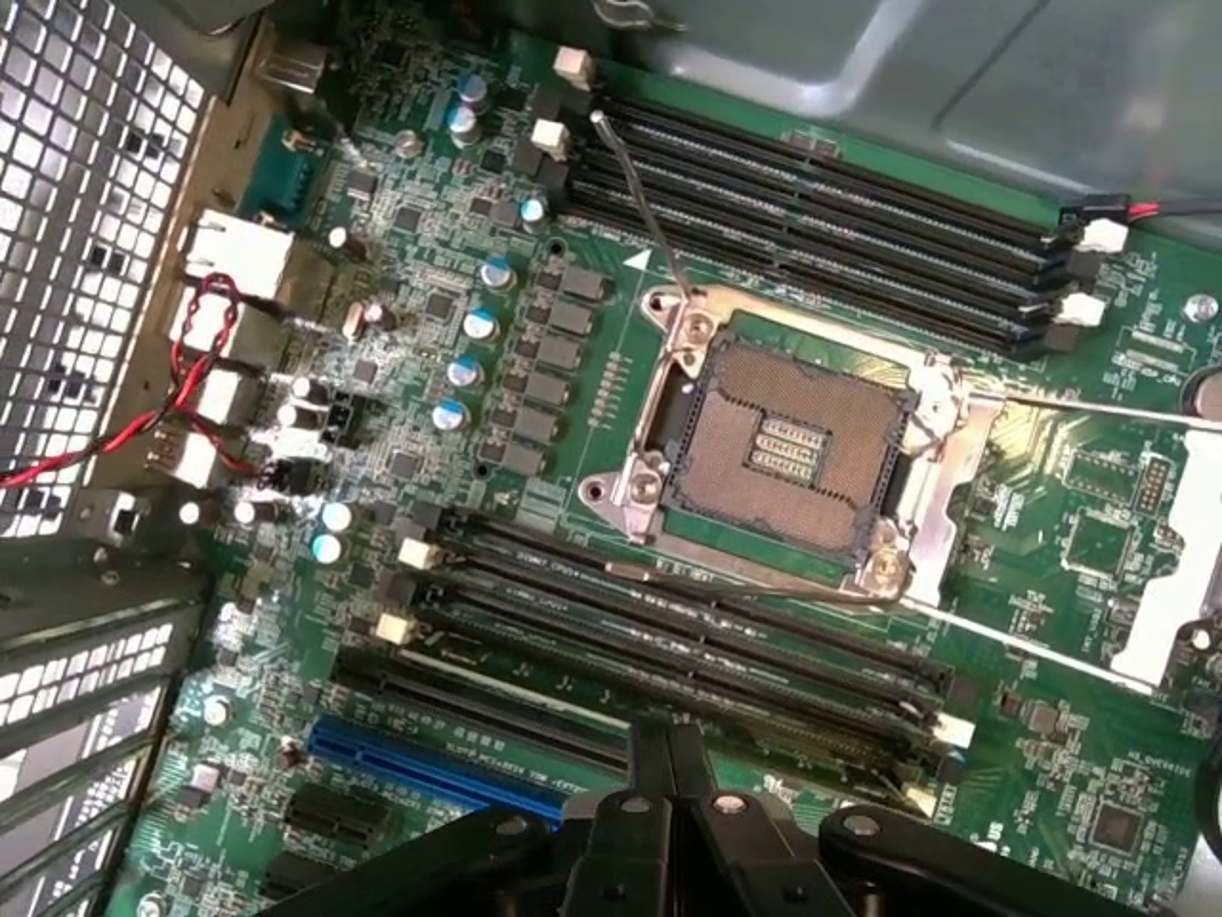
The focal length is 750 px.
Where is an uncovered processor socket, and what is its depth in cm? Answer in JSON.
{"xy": [791, 446], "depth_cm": 21.1}
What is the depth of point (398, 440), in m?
0.214
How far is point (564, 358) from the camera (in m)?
0.208
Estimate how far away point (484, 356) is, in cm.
21.4
